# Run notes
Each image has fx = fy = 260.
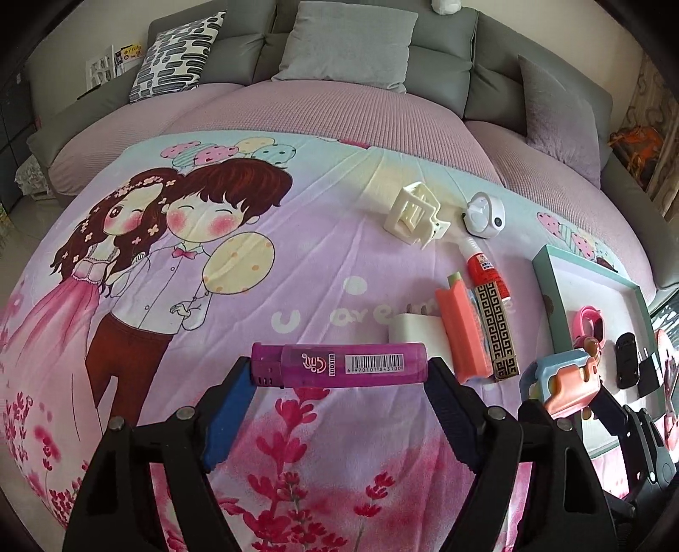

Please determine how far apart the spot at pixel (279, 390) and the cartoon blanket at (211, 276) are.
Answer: About 0.110 meters
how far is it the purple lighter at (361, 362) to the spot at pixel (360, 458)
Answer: About 0.076 meters
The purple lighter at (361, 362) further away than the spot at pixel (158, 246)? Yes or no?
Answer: No
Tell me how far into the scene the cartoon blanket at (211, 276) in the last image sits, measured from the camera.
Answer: About 0.198 meters
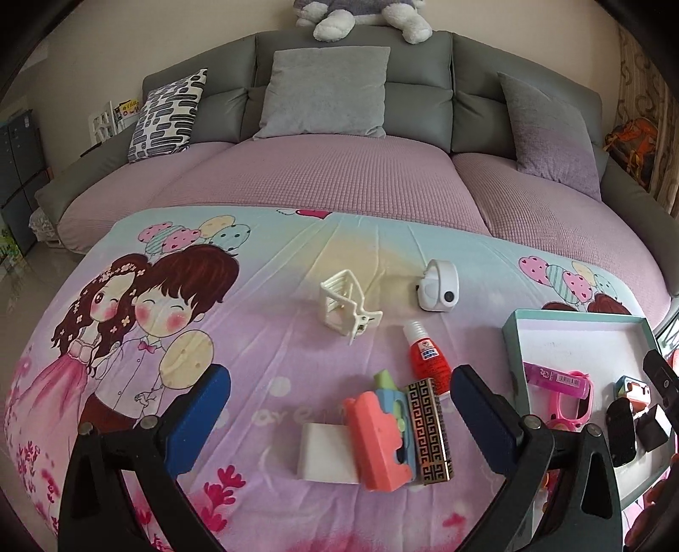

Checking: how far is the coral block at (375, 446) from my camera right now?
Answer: About 0.137 meters
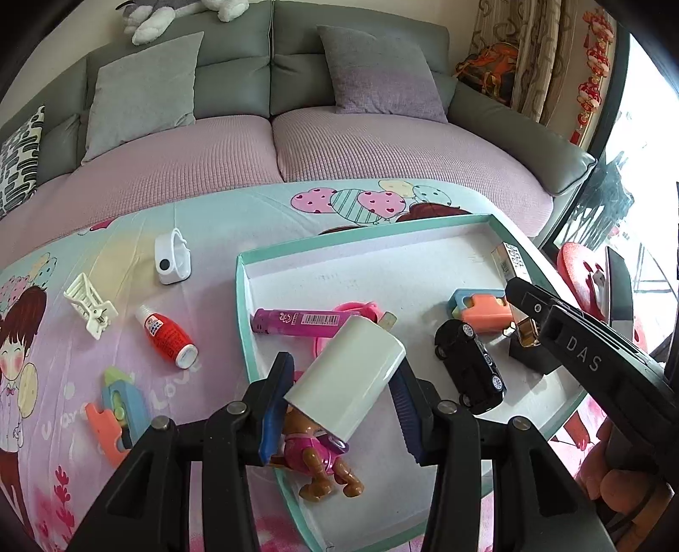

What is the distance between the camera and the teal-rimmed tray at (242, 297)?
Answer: About 0.180 meters
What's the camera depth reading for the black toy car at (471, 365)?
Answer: About 0.159 meters
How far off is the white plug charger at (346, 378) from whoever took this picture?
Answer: About 0.086 meters
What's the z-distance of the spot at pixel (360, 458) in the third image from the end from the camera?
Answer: About 0.136 meters
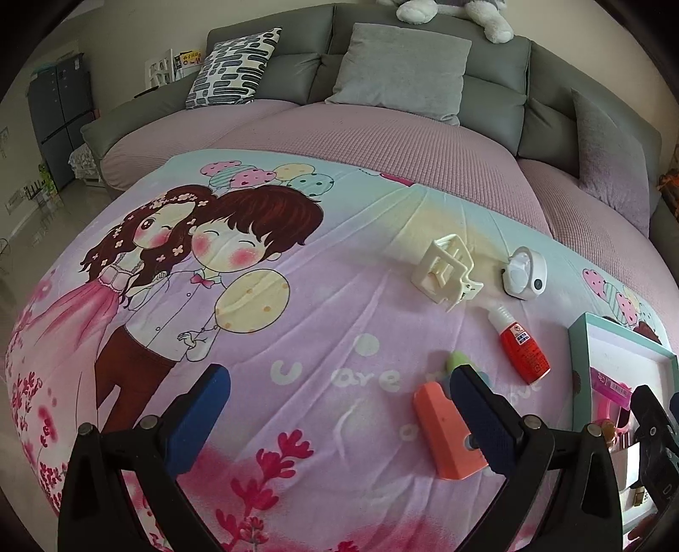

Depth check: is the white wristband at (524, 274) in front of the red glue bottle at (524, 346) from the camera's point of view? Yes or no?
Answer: No
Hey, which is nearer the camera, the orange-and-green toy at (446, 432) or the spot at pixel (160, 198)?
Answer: The orange-and-green toy at (446, 432)
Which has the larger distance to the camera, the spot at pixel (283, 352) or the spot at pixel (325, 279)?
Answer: The spot at pixel (325, 279)
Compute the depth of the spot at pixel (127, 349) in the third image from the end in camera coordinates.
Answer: About 0.214 meters
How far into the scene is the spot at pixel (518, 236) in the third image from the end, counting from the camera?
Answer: About 0.387 meters
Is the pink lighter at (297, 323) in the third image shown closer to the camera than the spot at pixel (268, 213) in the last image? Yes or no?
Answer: Yes
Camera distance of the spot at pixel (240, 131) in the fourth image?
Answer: About 0.500 meters
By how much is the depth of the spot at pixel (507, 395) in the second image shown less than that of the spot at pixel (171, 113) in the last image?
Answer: 0.672 meters
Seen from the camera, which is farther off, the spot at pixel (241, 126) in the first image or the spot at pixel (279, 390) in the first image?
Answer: The spot at pixel (241, 126) in the first image
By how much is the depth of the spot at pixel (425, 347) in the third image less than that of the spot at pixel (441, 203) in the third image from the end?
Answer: 0.223 meters
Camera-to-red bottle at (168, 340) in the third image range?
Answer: About 0.162 meters
